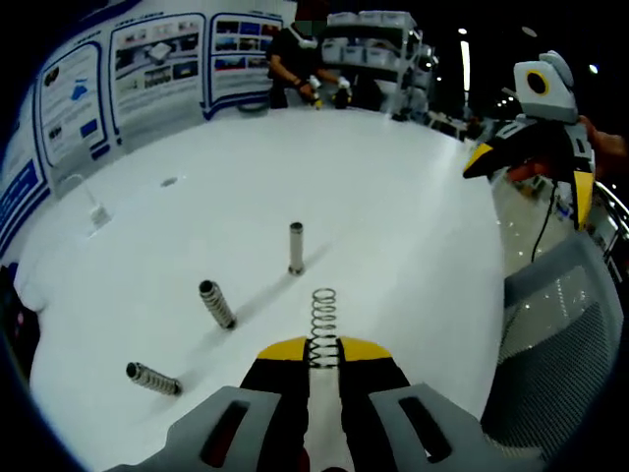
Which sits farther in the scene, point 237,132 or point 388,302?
point 237,132

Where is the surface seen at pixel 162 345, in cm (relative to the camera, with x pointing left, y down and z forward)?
(14.0, 9.4, 13.1)

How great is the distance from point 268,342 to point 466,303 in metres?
0.215

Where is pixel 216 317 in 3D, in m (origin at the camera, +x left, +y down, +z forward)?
(0.079, 0.060, 0.143)

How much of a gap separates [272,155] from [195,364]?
0.432 metres

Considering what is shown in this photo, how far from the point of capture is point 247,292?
18.7 cm

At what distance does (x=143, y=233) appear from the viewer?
9.04 inches

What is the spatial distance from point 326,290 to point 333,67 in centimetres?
279.4

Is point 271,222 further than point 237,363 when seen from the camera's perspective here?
Yes

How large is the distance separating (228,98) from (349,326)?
2.415 meters

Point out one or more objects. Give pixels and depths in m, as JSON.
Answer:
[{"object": "bare pin", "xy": [296, 249], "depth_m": 0.185}, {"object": "spring", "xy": [323, 315], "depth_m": 0.177}, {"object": "white table", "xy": [413, 206], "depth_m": 0.325}, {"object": "coiled pin", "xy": [217, 304], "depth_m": 0.132}]

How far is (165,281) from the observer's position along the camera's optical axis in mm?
181

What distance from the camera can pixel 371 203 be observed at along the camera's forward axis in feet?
1.044

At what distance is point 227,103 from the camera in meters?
1.729

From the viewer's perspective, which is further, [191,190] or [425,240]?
[191,190]

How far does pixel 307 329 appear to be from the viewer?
16.6 cm

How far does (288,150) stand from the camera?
1.538 feet

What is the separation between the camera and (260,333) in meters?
0.159
